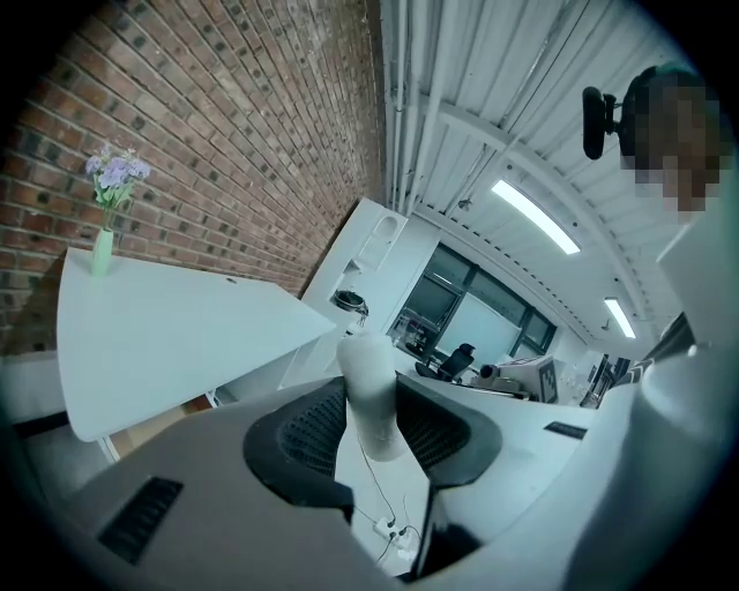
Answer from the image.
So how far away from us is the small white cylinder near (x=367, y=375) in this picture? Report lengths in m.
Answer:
0.095
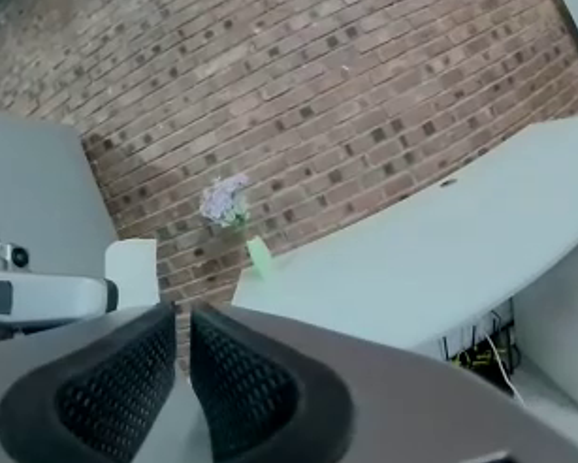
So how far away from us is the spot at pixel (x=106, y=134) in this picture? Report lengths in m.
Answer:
0.919
